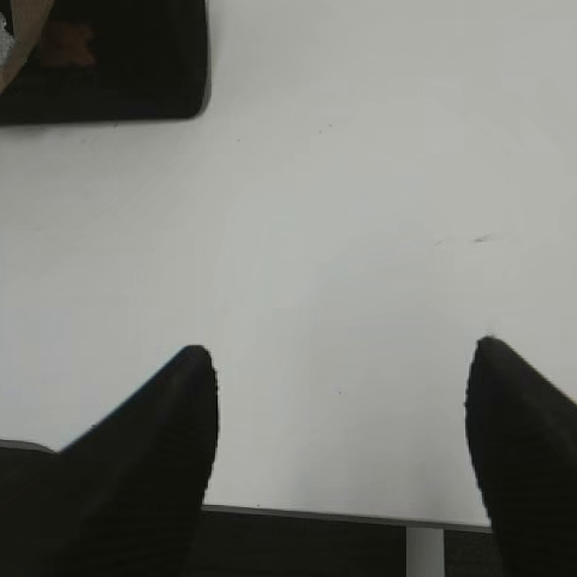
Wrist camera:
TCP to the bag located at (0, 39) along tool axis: 0.320 m
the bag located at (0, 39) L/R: left
